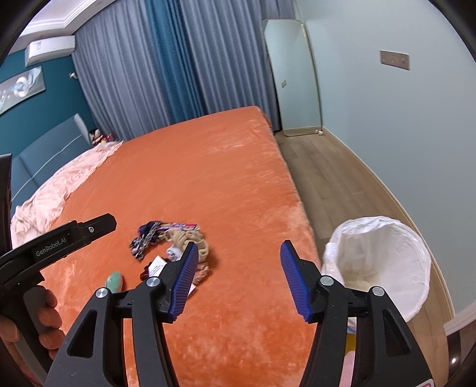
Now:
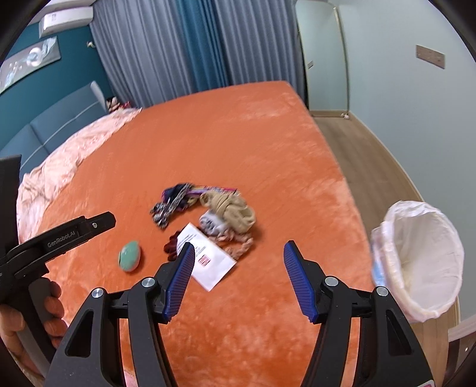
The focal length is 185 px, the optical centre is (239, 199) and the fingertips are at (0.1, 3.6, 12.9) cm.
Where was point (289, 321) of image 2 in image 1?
[239, 334]
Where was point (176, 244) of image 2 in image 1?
[148, 273]
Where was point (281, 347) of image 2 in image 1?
[233, 355]
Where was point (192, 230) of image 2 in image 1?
[160, 261]
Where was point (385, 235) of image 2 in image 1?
[327, 257]
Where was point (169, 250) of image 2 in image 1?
[144, 278]
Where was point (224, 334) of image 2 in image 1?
[188, 344]
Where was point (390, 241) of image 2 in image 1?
[332, 261]
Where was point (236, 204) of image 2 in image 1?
[192, 239]
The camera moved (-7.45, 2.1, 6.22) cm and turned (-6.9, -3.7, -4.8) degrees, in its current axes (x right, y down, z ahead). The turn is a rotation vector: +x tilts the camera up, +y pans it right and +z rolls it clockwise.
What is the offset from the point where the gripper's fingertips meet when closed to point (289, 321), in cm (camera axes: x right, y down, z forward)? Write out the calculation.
In image 1: (239, 334)
Lens distortion: too large to triangulate
Estimated depth ≈ 22.0 cm
Right of the camera ≈ 7.4 cm
Down from the camera ≈ 17.8 cm
From the fingertips = (right, down, depth) - fingertips = (7.4, 17.8, 22.0) - (0.1, 3.6, 12.9) = (7.3, 14.2, 9.1) cm
Between the fingers? no
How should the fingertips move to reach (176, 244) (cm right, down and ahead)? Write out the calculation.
In image 1: (148, 273)
Lens distortion: too large to triangulate
Estimated depth ≈ 33.4 cm
Right of the camera ≈ -12.0 cm
Down from the camera ≈ 8.6 cm
From the fingertips = (right, down, depth) - fingertips = (-12.0, 8.6, 33.4) - (0.1, 3.6, 12.9) = (-12.1, 5.0, 20.5) cm
Between the fingers? no
